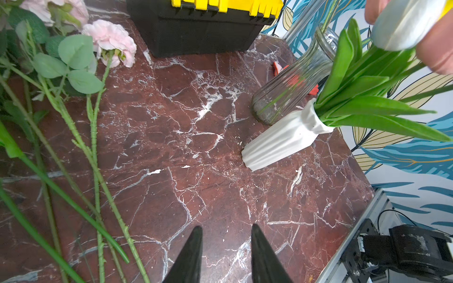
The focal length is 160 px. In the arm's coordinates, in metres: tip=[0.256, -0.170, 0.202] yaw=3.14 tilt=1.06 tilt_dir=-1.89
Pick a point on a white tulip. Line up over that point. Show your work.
White tulip: pixel (406, 20)
Going straight down, the gripper lands at: (166, 233)
Offset right in the image ≈ 0.086 m
Offset up in the image ≈ 0.118 m
Image right, in the arm's axes = (cos(yaw), sin(yaw)) = (cos(3.14), sin(3.14)) = (-1.000, 0.002)
Image up, in the arm's axes = (-sin(yaw), cos(yaw)) = (-0.002, -1.000)
Move = offset right * image right + offset up * image up = 0.086 * (-1.000, 0.002) + 0.118 * (-0.002, -1.000) = (-0.086, -0.118) m
New position = tip + move = (0.256, -0.170) + (-0.086, -0.118) = (0.170, -0.288) m
Distance to move = sqrt((-0.086)^2 + (-0.118)^2) = 0.146 m
Lined up before the move (within 0.02 m)? 0.146 >= 0.02, so no
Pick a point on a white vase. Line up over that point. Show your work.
White vase: pixel (291, 135)
Going straight down, the gripper lands at: (166, 233)
Offset right in the image ≈ 0.141 m
Offset up in the image ≈ 0.125 m
Image right, in the arm's axes = (cos(yaw), sin(yaw)) = (cos(3.14), sin(3.14)) = (-1.000, 0.002)
Image up, in the arm's axes = (-sin(yaw), cos(yaw)) = (-0.002, -1.000)
Move = offset right * image right + offset up * image up = 0.141 * (-1.000, 0.002) + 0.125 * (-0.002, -1.000) = (-0.141, -0.125) m
New position = tip + move = (0.256, -0.170) + (-0.141, -0.125) = (0.115, -0.295) m
Distance to move = sqrt((-0.141)^2 + (-0.125)^2) = 0.188 m
Lined up before the move (within 0.02 m)? 0.188 >= 0.02, so no
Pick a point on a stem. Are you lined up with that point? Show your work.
Stem: pixel (74, 274)
Going straight down, the gripper lands at: (166, 233)
Offset right in the image ≈ -0.096 m
Offset up in the image ≈ -0.039 m
Image right, in the arm's axes = (cos(yaw), sin(yaw)) = (cos(3.14), sin(3.14)) = (-1.000, 0.002)
Image up, in the arm's axes = (-sin(yaw), cos(yaw)) = (-0.002, -1.000)
Move = offset right * image right + offset up * image up = -0.096 * (-1.000, 0.002) + (-0.039) * (-0.002, -1.000) = (0.096, 0.039) m
New position = tip + move = (0.256, -0.170) + (0.096, 0.039) = (0.352, -0.131) m
Distance to move = sqrt(0.096^2 + 0.039^2) = 0.104 m
Lined up (within 0.02 m)? 0.104 >= 0.02, so no
